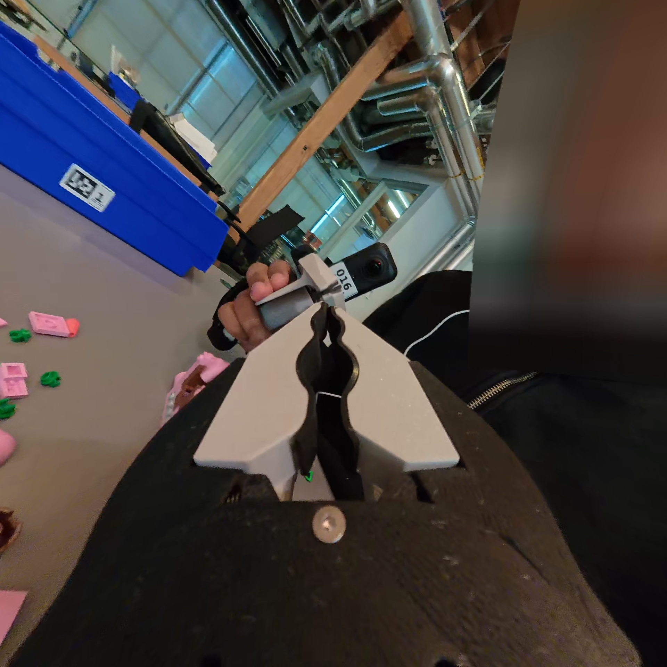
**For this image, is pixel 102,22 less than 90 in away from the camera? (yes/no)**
no

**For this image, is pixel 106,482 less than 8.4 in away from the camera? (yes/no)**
yes

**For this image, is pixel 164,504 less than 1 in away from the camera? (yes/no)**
no

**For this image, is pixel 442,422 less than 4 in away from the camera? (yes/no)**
yes

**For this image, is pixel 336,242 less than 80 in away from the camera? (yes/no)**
no

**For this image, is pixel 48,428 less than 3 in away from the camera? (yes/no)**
no

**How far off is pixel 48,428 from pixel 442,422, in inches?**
7.0 in

